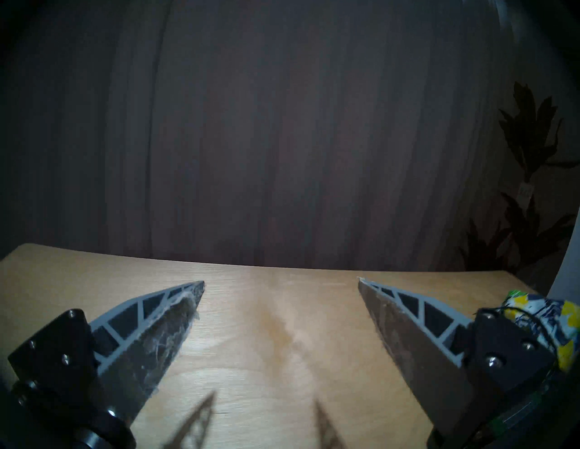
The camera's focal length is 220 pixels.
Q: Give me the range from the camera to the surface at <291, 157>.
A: 83.2 cm.
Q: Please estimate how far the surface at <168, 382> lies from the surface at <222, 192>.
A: 71.7 cm.
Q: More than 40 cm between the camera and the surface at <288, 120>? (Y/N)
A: Y.
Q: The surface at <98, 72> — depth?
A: 58.3 cm.
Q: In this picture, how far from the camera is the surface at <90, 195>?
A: 71.3 cm.
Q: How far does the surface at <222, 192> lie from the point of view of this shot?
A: 82.8 cm.
